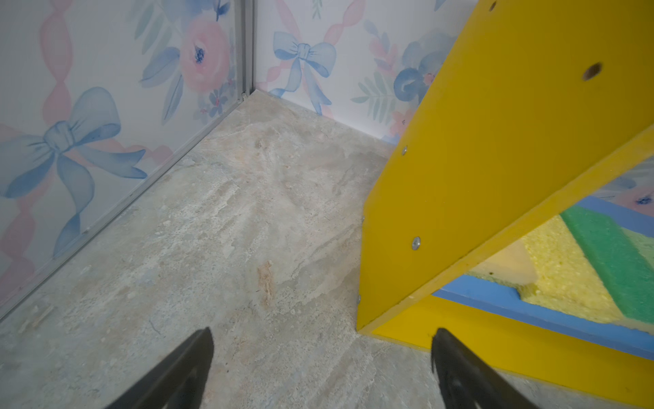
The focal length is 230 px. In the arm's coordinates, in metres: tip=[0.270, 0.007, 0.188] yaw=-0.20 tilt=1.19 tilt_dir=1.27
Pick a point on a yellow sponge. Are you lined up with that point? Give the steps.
Yellow sponge: at (569, 290)
Where the gripper would land, going straight down: (275, 389)
Error right in the image ≈ 0.205 m
Error up in the image ≈ 0.047 m
Image right, in the arm's axes = (cos(yaw), sin(yaw)) = (cos(-0.20), sin(-0.20)) = (0.980, -0.199)
Image up, in the arm's axes = (-sin(yaw), cos(yaw)) = (0.199, 0.980)
Move = error right × image right + error up × image up = 0.205 × (0.980, -0.199) + 0.047 × (0.199, 0.980) = (0.210, 0.005) m
Goal = tip + move = (0.270, 0.007) + (0.210, 0.005) = (0.480, 0.012) m
Distance to move = √(0.210² + 0.005²) = 0.210 m
Lined up (within 0.02 m)? 0.210 ≥ 0.02, so no
